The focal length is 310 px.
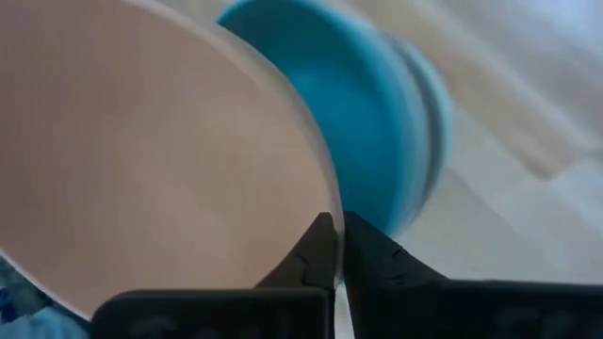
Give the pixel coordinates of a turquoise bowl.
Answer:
[367, 104]

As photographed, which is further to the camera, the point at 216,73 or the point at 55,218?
the point at 55,218

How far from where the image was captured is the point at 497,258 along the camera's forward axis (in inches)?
10.62

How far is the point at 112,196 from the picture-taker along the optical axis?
149mm

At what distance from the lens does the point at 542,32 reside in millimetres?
227

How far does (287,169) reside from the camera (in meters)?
0.118

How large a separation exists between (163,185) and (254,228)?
51 millimetres

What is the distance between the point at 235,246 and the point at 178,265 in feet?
0.105

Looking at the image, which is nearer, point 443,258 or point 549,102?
point 549,102

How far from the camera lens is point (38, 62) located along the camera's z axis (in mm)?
124

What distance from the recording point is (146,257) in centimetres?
15.0

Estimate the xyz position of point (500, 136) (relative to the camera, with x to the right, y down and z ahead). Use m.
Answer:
(0.165, -0.029, 0.252)

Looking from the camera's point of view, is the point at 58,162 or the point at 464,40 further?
the point at 464,40

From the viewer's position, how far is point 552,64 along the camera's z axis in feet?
0.744

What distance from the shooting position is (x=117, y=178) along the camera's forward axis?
0.486ft

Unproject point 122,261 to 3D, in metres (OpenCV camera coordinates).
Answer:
(-0.089, 0.045, 0.150)

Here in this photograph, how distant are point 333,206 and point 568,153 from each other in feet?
0.763
